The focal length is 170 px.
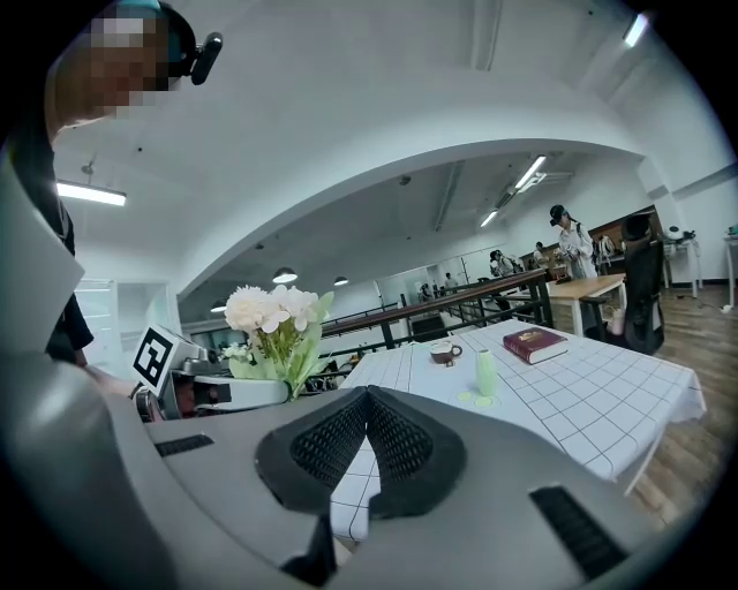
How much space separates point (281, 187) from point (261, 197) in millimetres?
274

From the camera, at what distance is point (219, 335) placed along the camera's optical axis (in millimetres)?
4447

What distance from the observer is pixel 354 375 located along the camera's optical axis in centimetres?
84.1

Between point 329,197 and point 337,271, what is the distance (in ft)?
12.79

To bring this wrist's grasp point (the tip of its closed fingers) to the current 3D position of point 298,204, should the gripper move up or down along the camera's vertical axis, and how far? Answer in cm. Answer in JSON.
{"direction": "up", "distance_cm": 89.8}

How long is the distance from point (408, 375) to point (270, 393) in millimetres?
631

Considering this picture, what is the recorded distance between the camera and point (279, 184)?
56.64 inches

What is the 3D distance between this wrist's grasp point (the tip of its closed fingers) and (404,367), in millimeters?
740

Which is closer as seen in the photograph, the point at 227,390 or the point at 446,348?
the point at 227,390

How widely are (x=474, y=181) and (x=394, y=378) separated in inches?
188.53

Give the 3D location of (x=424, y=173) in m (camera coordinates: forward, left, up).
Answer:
(2.990, -1.109, 2.488)

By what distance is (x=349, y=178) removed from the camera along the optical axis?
1.30 metres

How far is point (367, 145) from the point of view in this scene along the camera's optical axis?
49.47 inches

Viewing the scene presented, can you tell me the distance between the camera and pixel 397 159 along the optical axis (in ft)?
4.00

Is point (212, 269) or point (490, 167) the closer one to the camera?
point (212, 269)

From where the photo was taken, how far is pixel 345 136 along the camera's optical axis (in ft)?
4.18

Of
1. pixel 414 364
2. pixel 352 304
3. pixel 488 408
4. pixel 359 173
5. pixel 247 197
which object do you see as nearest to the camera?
pixel 488 408

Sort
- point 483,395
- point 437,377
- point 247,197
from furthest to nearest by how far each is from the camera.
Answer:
point 247,197 → point 437,377 → point 483,395

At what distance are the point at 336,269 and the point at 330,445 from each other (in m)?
5.42

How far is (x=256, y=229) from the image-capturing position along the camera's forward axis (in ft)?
5.04

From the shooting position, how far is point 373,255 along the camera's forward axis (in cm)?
522.9

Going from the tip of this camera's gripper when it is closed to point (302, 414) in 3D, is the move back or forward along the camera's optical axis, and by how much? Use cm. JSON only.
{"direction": "back", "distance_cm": 3.6}

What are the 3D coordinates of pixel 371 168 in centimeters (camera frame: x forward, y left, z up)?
(126.1, -1.7, 106.9)

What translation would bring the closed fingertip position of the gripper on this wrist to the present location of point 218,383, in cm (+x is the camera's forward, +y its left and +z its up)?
(2.3, 14.3, -3.3)

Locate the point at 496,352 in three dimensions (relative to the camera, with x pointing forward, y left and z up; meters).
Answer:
(0.599, -0.514, -0.225)

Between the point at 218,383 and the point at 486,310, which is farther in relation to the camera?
the point at 486,310

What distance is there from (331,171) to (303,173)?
0.947 feet
